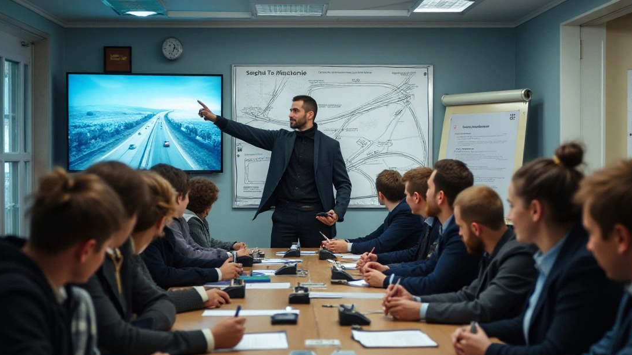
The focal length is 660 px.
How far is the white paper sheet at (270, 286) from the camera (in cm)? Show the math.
Edges: (245, 285), (290, 285)
Real size ≈ 20.8 cm
Size in the image = 290 - 245 = 45 px
Distance from the camera = focal length × real size / size in the image = 660 × 20.8 / 45 = 305.1 cm
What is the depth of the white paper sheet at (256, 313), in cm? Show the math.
Edges: (203, 312), (298, 312)
Real size ≈ 35.5 cm
Size in the image = 298 - 203 = 95 px
Distance from the camera = focal length × real size / size in the image = 660 × 35.5 / 95 = 246.6 cm
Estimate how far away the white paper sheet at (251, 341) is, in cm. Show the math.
Edges: (215, 349), (288, 343)
Real size ≈ 21.8 cm
Size in the image = √((288 - 215)² + (349 - 343)²) = 73 px
Distance from the camera = focal length × real size / size in the image = 660 × 21.8 / 73 = 197.1 cm
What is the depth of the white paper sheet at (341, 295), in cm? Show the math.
Edges: (308, 295), (384, 295)
Real size ≈ 32.2 cm
Size in the image = 384 - 308 = 76 px
Distance from the camera = focal length × real size / size in the image = 660 × 32.2 / 76 = 279.6 cm
